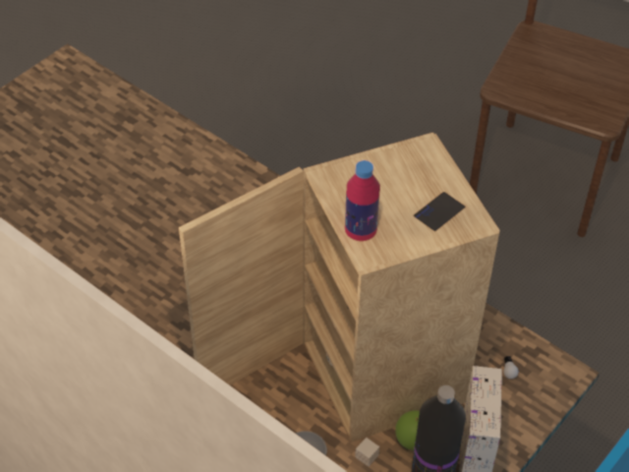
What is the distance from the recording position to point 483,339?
2.628m

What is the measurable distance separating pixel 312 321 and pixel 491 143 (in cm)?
181.5

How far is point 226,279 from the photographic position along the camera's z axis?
2275 millimetres

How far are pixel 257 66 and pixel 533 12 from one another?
1.087 m

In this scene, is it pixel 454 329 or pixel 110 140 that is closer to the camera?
pixel 454 329

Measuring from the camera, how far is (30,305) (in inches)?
86.91

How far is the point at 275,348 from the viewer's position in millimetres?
2556

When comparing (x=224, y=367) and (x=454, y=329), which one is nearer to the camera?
(x=454, y=329)

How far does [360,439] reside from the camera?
8.067 ft

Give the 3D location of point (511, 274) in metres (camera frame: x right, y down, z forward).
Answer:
(0.621, 0.122, 3.726)

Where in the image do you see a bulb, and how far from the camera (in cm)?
[510, 368], 254.2 cm

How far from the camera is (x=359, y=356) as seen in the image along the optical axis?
2.224 meters

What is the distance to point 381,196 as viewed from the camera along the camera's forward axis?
2159 mm

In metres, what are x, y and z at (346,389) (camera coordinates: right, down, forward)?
(0.064, 0.308, 2.366)

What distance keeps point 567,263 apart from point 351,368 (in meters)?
1.553

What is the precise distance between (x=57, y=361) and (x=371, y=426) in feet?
2.128

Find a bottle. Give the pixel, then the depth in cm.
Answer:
[438,433], 219.8 cm

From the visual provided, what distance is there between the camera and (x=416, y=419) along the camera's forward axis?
2398 mm

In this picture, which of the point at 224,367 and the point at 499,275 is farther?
the point at 499,275
